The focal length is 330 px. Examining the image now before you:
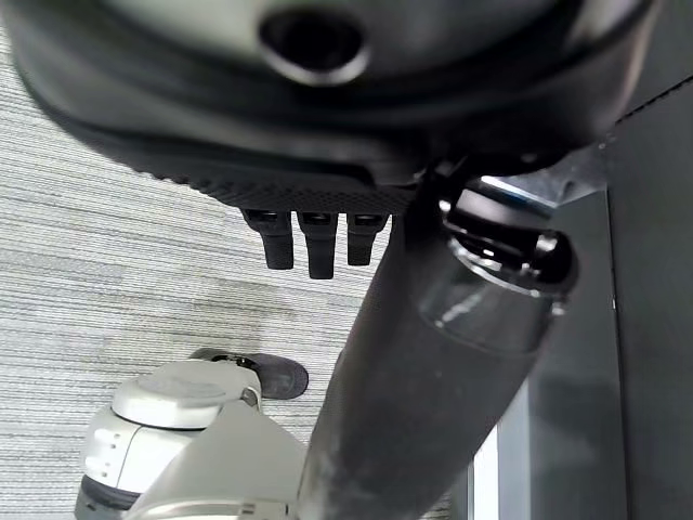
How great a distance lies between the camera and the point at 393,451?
0.326 feet

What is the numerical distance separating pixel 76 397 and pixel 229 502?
519mm

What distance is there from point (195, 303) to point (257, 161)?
1.910 feet

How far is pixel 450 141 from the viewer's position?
6.1 cm

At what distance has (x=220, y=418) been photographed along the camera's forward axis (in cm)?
22.1

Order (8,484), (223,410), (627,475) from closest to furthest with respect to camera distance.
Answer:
1. (223,410)
2. (8,484)
3. (627,475)

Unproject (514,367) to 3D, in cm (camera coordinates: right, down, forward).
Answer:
(3.7, 2.3, 8.0)

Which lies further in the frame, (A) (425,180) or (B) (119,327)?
(B) (119,327)

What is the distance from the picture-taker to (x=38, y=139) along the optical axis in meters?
0.529

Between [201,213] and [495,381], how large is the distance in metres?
0.621

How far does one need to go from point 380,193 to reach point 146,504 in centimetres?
18.2

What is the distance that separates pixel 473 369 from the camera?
0.270 feet

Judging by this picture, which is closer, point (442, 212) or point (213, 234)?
point (442, 212)

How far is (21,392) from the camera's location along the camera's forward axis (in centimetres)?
48.0

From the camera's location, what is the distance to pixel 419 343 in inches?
3.34

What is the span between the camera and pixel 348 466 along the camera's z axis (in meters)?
0.109

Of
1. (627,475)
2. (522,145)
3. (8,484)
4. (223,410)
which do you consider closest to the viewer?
(522,145)

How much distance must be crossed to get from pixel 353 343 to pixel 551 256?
61mm

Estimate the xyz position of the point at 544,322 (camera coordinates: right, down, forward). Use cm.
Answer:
(4.2, 1.1, 7.6)

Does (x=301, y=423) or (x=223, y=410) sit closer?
(x=223, y=410)

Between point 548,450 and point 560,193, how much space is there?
2.156 feet

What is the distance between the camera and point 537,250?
0.261 ft

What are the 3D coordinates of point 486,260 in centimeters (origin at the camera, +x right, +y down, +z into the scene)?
(2.9, -0.3, 7.6)
